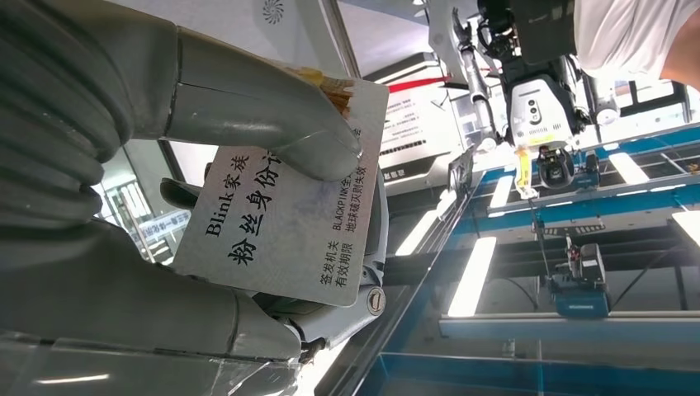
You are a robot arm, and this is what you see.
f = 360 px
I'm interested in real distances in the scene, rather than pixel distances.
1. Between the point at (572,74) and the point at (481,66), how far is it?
Approx. 0.50m.
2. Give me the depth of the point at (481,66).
Approx. 2.18m.
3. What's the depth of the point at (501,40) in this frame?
Approx. 1.92m.
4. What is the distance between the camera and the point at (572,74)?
Approx. 1.91m.
